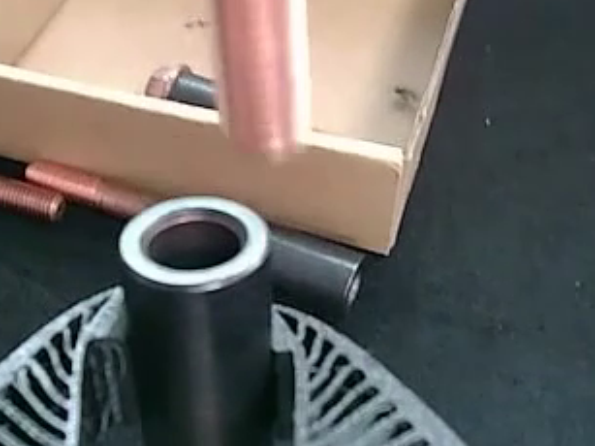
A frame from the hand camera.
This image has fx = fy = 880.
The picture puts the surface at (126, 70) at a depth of 32.4 cm.
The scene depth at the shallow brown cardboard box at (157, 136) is 25.2 cm.
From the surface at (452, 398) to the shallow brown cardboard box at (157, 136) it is 10.9 cm.
